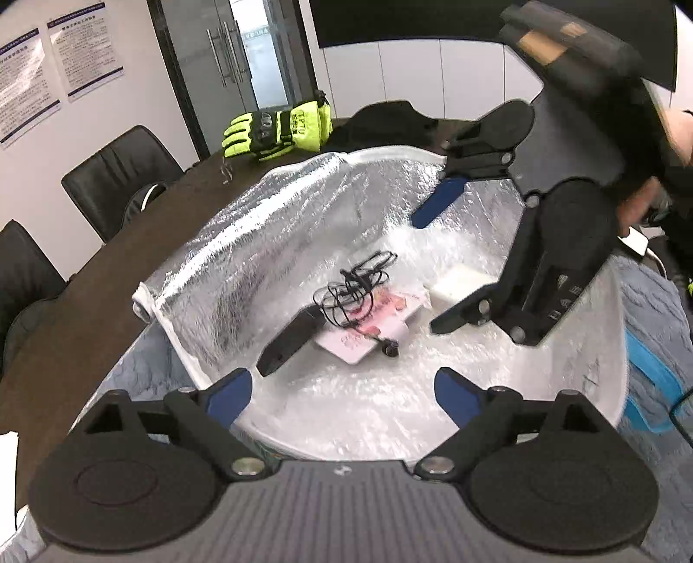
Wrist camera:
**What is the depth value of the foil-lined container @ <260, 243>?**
Maybe 0.30 m.

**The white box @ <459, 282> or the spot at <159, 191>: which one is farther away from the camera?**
The spot at <159, 191> is further away.

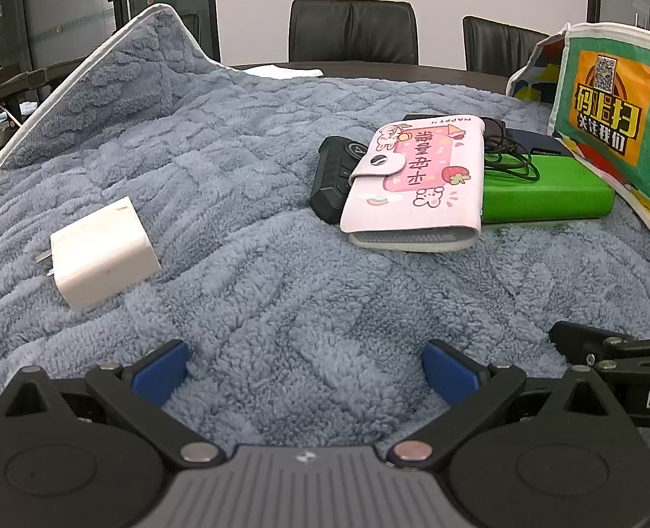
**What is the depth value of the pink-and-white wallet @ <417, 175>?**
Maybe 0.19 m.

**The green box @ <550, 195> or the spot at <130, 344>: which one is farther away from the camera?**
The green box @ <550, 195> is further away.

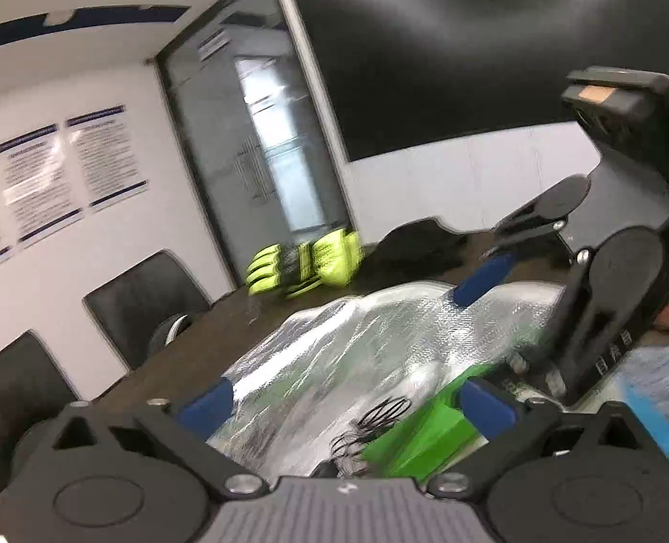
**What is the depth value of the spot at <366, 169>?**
Maybe 2.27 m.

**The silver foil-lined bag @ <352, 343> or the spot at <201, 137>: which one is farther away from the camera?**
The spot at <201, 137> is further away.

